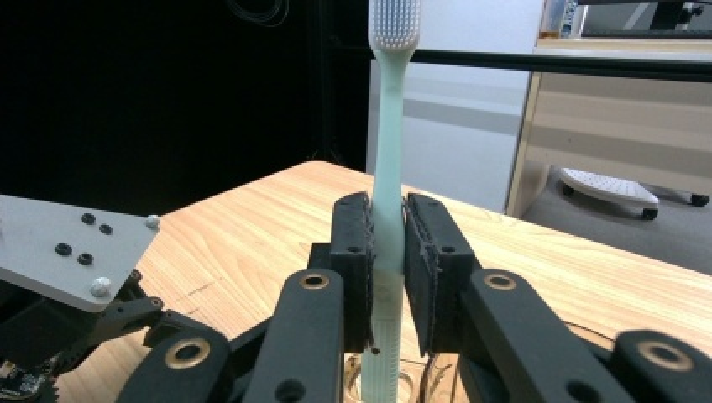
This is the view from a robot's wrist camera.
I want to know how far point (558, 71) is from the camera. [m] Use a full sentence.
The z-distance from the camera to point (558, 71) is 0.938 metres.
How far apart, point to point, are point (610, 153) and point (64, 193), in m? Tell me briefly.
Straight-line distance, point (610, 153) to point (64, 193): 1.723 metres.
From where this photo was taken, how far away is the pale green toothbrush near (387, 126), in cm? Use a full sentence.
In camera coordinates, the pale green toothbrush near (387, 126) has a depth of 10.4 centimetres.
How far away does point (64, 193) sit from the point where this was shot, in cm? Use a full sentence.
Point (64, 193) appears at a camera distance of 108.0 centimetres.
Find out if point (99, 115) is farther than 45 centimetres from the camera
Yep.
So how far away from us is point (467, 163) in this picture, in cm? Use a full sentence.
Relative to the camera, point (467, 163) sits at a depth of 148.8 centimetres.
